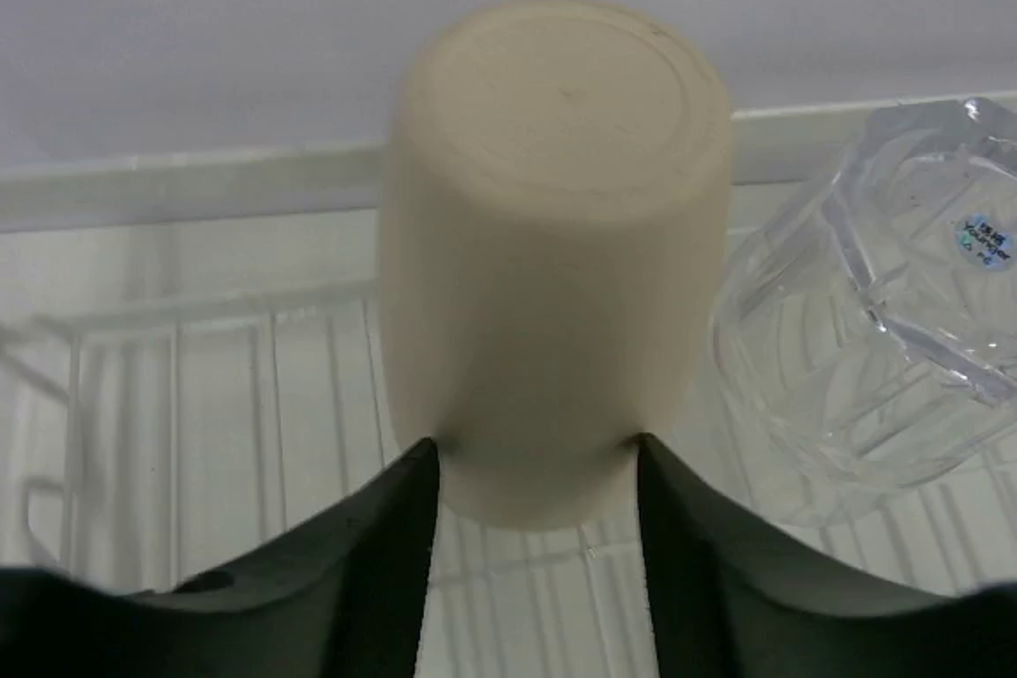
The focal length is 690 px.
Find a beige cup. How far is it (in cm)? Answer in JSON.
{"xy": [555, 198], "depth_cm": 9.8}
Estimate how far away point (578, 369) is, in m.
0.12
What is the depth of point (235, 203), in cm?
25.7
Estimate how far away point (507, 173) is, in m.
0.10
